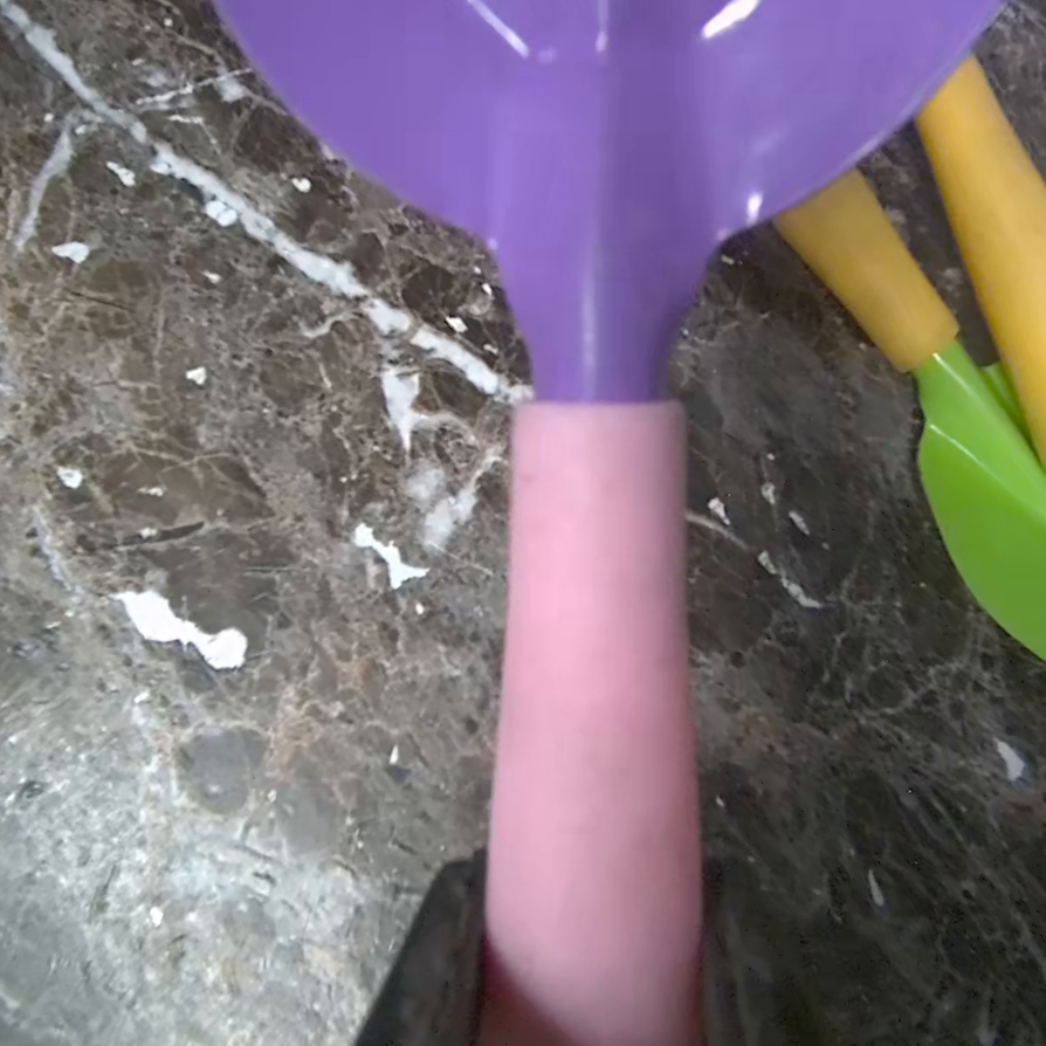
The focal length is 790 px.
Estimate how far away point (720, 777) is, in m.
0.17
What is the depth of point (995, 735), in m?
0.18
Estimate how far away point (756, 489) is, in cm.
18.8
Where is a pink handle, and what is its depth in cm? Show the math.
Pixel: (591, 630)
Endpoints: (496, 762), (696, 764)
Apparent size = √((696 − 496)² + (764 − 762)²) = 200 px
Actual size ≈ 1.9 cm
Distance from the camera = focal length × actual size ÷ apparent size = 790 × 1.9 ÷ 200 = 7.5 cm
